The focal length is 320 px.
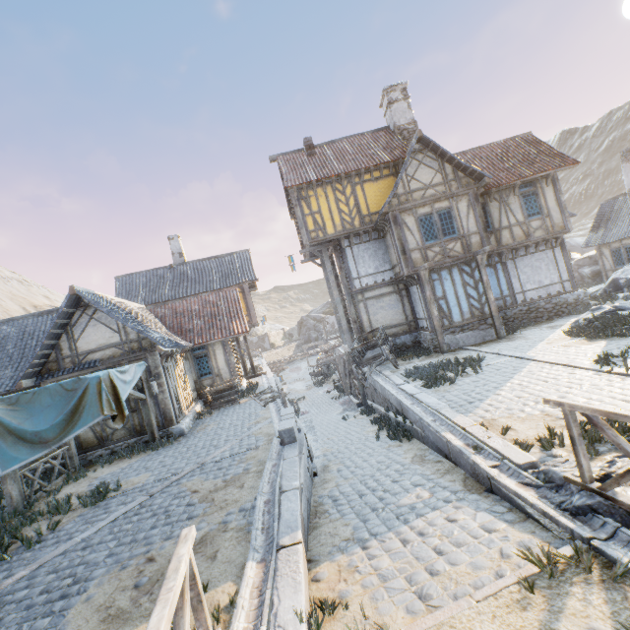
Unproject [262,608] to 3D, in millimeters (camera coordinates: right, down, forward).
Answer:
(-575, 3210, 3441)

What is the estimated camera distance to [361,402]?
18.8 m

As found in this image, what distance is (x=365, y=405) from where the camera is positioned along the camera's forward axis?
17.1 m

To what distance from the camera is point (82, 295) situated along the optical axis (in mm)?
11492

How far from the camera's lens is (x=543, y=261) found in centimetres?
1611

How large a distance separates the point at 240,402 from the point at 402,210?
1214cm

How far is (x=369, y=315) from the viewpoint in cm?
1703

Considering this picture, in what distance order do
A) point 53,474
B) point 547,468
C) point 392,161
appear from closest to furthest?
point 547,468 → point 53,474 → point 392,161

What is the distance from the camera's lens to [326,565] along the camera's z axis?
421 cm

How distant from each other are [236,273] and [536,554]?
76.4 ft

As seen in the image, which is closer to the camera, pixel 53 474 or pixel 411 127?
pixel 53 474

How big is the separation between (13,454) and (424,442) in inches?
417

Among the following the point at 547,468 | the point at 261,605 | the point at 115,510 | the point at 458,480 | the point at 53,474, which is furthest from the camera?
the point at 53,474

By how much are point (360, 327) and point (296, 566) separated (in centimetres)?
1403

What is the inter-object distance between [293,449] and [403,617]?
468 cm

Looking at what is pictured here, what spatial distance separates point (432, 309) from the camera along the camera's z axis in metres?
14.4

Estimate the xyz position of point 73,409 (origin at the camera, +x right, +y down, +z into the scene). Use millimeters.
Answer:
(-6497, 2554, 8469)

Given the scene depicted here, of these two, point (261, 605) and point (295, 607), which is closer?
point (295, 607)

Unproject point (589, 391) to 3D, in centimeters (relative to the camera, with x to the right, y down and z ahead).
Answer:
(586, 163, 674)

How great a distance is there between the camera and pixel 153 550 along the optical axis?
5188 millimetres

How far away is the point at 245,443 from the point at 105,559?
426cm

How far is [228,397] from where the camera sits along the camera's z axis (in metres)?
17.0
